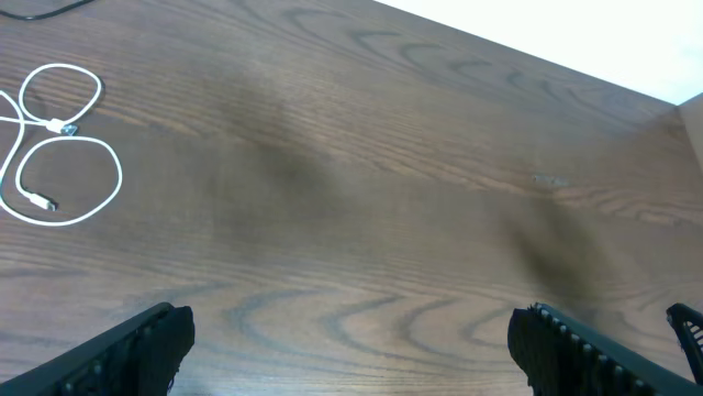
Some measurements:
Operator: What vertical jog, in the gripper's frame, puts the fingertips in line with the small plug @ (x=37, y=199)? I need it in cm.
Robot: down by 9.0 centimeters
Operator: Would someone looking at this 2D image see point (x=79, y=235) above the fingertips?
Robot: yes
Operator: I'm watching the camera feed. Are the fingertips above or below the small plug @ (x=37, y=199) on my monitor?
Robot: below
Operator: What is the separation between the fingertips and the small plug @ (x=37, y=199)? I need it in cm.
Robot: about 42.7 centimeters
